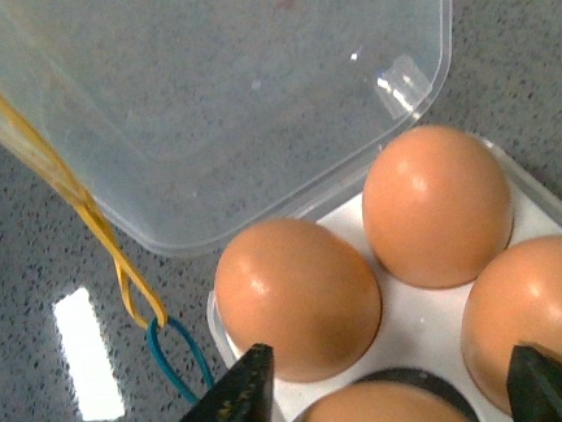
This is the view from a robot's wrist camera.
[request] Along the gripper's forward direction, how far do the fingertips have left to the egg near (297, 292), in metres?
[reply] Approx. 0.026 metres.
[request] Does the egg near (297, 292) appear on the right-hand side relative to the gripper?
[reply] no
